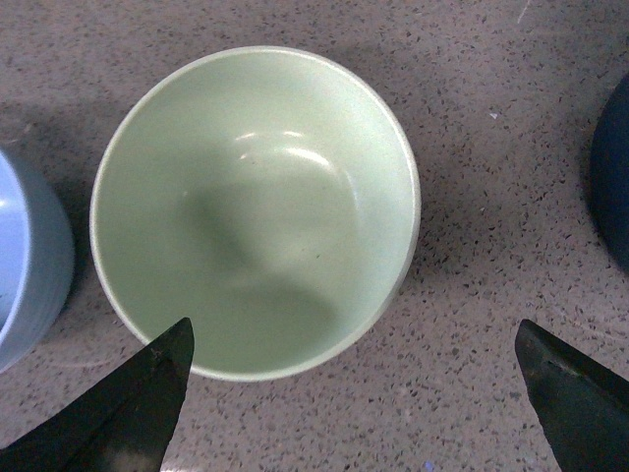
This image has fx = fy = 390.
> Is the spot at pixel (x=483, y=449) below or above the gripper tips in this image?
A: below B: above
A
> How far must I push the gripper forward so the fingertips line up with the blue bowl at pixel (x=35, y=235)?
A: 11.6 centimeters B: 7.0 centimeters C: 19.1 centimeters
B
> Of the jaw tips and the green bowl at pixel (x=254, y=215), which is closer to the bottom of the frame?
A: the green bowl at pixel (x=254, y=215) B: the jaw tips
B
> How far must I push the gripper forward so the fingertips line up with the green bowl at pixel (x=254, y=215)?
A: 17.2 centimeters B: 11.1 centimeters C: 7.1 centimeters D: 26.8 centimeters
B
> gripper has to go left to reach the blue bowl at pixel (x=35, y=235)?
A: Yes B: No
A
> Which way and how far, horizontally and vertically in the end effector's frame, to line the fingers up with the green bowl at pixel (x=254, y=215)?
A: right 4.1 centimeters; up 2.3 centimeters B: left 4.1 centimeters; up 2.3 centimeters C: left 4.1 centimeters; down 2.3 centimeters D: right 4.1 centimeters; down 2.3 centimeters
C
